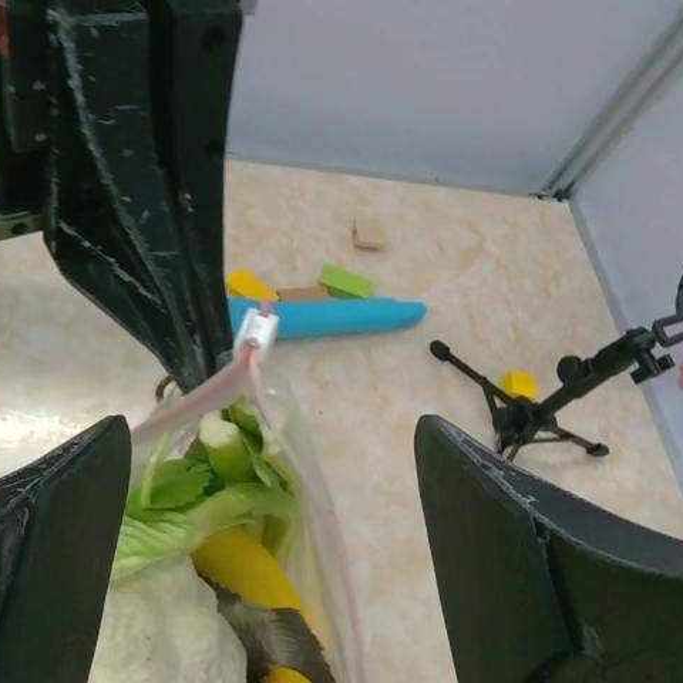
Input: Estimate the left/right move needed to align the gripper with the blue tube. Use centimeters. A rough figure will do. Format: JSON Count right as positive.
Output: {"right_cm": 4}
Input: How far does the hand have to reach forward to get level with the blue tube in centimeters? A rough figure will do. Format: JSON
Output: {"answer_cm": 31}
